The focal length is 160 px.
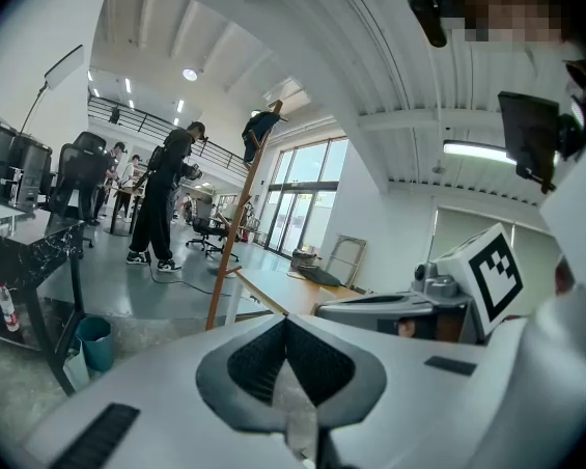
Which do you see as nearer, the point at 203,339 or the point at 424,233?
the point at 203,339

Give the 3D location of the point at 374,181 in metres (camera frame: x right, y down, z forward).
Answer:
(1.661, -1.077, 2.906)

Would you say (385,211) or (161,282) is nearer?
(161,282)

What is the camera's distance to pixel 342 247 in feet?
11.836

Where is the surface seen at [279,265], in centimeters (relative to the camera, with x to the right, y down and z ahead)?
(-33.5, 77.0, 386.1)

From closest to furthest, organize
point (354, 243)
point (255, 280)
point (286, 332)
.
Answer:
point (286, 332) < point (255, 280) < point (354, 243)

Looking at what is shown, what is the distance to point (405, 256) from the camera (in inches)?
107.52

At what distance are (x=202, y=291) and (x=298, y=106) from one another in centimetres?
601.2

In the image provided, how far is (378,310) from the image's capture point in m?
0.114

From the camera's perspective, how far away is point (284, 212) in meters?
5.632

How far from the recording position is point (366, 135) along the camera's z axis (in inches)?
75.69

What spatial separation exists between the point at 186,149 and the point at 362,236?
3504 millimetres

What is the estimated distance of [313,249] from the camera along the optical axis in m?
4.457

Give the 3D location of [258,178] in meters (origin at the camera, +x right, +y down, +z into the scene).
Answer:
(-1.430, -2.355, 6.304)

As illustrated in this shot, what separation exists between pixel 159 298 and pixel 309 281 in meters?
1.267

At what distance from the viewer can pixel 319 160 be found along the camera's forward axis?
16.496ft

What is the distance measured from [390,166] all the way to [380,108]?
4.566 feet

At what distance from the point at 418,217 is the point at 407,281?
1285mm

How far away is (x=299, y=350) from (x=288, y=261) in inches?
182.03

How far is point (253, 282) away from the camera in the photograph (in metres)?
0.881

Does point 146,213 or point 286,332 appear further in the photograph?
point 146,213

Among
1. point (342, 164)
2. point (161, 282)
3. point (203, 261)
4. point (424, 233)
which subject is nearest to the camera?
point (161, 282)

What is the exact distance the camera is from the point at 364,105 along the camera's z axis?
1.558 metres
